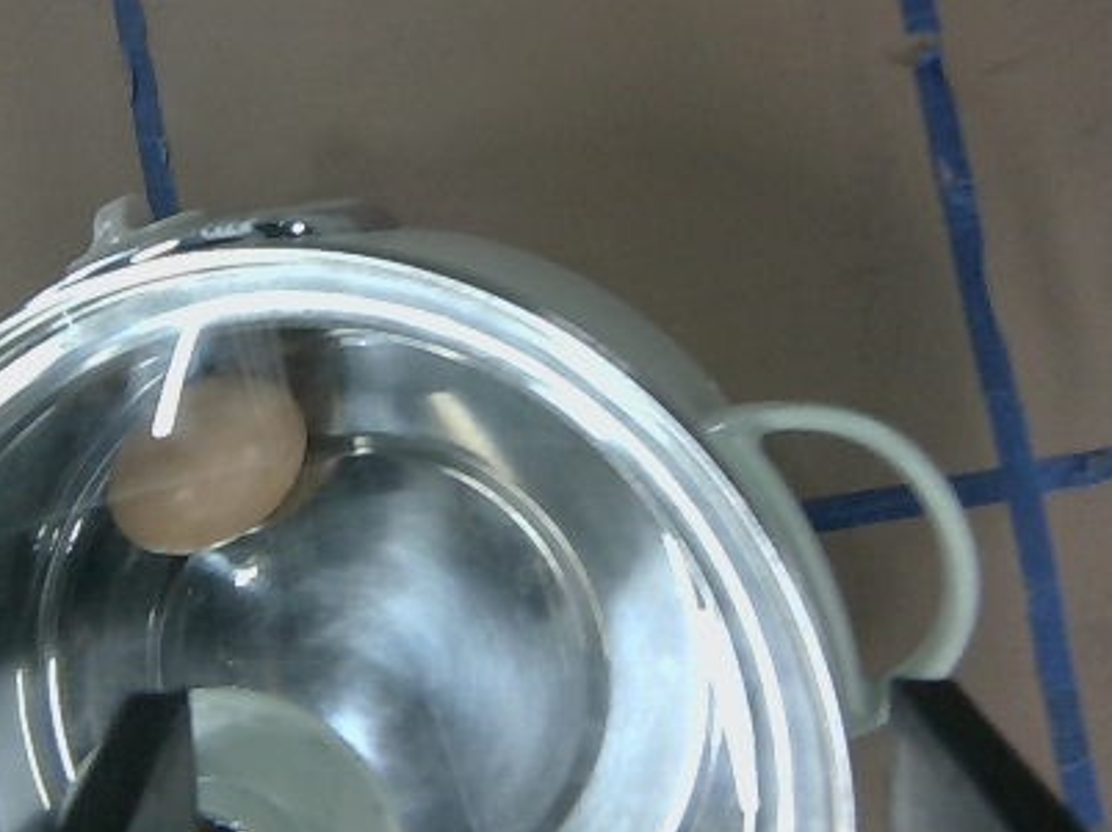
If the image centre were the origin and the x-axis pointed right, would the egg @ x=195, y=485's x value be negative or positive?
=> negative
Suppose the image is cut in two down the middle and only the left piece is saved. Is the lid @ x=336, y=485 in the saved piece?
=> yes
